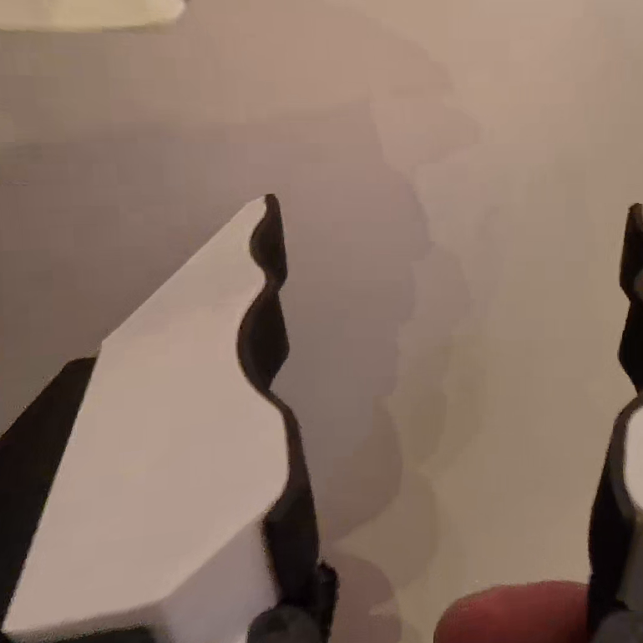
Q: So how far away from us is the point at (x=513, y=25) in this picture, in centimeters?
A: Its depth is about 19.3cm.
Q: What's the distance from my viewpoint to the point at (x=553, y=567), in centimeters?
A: It's 17.5cm away.
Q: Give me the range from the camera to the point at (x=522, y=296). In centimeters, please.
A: 18.3cm from the camera.
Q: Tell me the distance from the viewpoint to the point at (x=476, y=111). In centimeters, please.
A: Somewhere near 18.6cm.
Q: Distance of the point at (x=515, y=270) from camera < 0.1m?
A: no
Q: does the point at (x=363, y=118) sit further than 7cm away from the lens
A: yes
